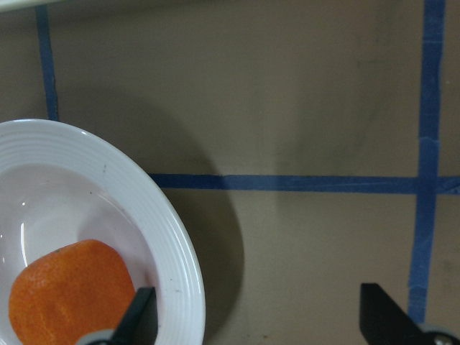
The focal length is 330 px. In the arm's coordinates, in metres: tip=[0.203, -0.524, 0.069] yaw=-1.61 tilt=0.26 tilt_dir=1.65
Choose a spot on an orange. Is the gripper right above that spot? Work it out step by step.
Orange: at (68, 295)
Spot straight below the gripper: (273, 248)
Offset right in the picture ≈ -0.109 m
Offset up in the picture ≈ -0.013 m
Picture right, in the arm's axes = (cos(yaw), sin(yaw)) = (cos(-1.61), sin(-1.61)) = (-0.039, -0.999)
Picture up, in the arm's axes = (-sin(yaw), cos(yaw)) = (0.999, -0.039)
Move = offset right * picture right + offset up * picture up = -0.109 * (-0.039, -0.999) + (-0.013) * (0.999, -0.039) = (-0.009, 0.109) m
New position = tip + move = (0.203, -0.524) + (-0.009, 0.109) = (0.194, -0.415) m
Length of the move = sqrt((-0.009)^2 + 0.109^2) = 0.109 m
Lined up (within 0.02 m)? 0.109 >= 0.02, so no
